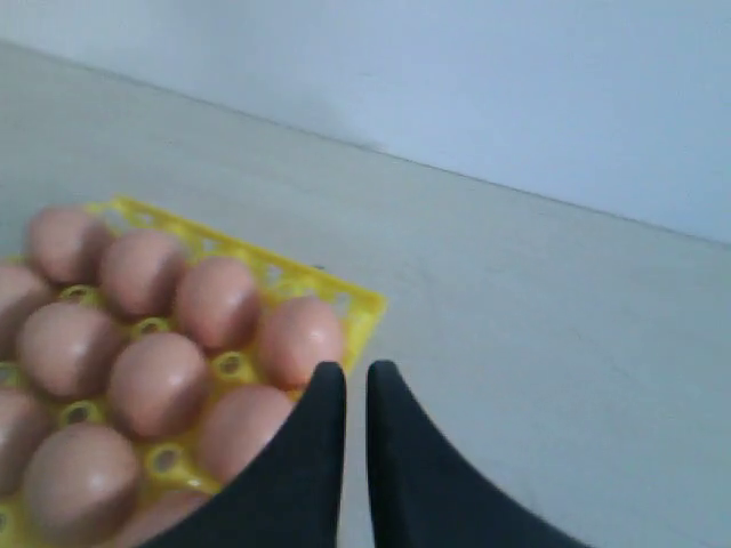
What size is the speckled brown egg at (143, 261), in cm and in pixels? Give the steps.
Real size ≈ 4.5 cm
Opposite edges: (143, 228), (143, 315)
Size in pixels = 315 − 228 = 87 px
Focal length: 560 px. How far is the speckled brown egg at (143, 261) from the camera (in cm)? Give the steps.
Distance = focal length × real size ÷ size in pixels = 560 × 4.5 ÷ 87 = 29.0 cm
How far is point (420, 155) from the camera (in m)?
0.438
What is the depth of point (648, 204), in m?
0.388
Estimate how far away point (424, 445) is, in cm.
8.5
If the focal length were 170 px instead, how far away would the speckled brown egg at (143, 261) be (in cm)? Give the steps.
Distance = focal length × real size ÷ size in pixels = 170 × 4.5 ÷ 87 = 8.8 cm
